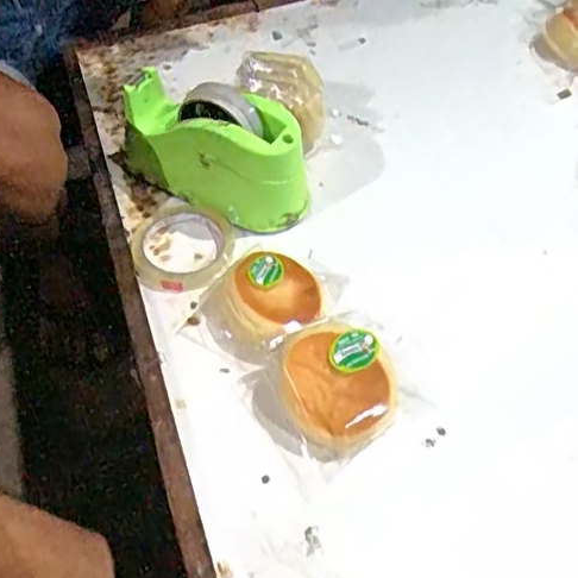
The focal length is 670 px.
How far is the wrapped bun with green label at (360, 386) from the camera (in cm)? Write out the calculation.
Edge pixels: (281, 430), (394, 354)
Real size ~ 10.7 cm
Apparent size = sqrt((394 - 281)**2 + (430 - 354)**2) = 136 px
Depth = focal length * real size / apparent size = 670 * 10.7 / 136 = 52.7 cm
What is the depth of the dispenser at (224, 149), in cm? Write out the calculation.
Edge pixels: (125, 120), (307, 181)
Real size ~ 19.5 cm
Apparent size = sqrt((307 - 125)**2 + (181 - 120)**2) = 192 px
Depth = focal length * real size / apparent size = 670 * 19.5 / 192 = 68.0 cm
